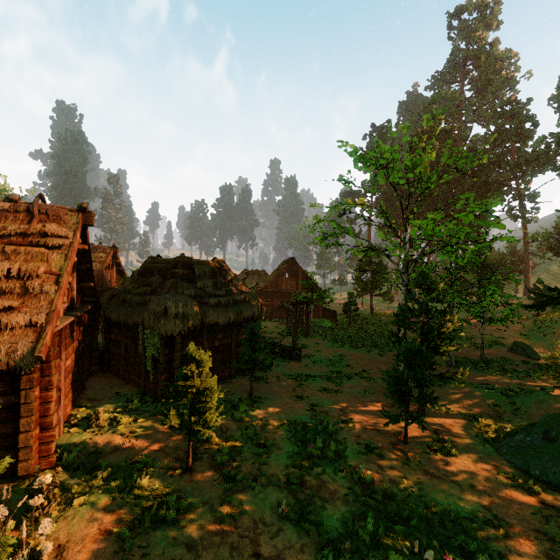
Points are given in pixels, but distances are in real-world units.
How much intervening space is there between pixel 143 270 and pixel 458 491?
15.8 metres

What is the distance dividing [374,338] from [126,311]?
792 inches

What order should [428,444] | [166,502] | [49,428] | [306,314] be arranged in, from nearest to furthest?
[166,502] → [49,428] → [428,444] → [306,314]

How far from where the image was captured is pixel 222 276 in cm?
1620

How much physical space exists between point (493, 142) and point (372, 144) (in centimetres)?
2335

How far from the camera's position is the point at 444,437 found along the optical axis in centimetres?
1048

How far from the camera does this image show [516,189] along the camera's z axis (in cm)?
4112

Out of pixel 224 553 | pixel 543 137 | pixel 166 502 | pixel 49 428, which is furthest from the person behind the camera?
pixel 543 137

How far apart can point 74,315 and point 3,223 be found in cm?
377

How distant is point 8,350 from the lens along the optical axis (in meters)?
6.96

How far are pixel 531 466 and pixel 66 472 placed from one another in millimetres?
13734

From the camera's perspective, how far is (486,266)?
29.8m

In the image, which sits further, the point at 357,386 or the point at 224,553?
the point at 357,386

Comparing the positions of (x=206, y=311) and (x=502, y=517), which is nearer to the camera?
(x=502, y=517)

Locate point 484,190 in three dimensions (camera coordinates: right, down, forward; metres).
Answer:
(31.99, -14.04, 43.84)

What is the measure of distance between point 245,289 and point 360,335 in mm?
13914

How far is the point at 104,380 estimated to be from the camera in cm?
1472

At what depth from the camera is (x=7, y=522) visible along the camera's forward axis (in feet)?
19.6

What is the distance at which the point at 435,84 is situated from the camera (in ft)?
214

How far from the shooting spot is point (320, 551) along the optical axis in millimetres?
5801

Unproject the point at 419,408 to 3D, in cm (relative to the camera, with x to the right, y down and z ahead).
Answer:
(611, 561, 1226)

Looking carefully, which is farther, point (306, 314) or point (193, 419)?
point (306, 314)

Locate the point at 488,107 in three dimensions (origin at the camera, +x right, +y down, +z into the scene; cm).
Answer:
(4260, -3528, 5716)
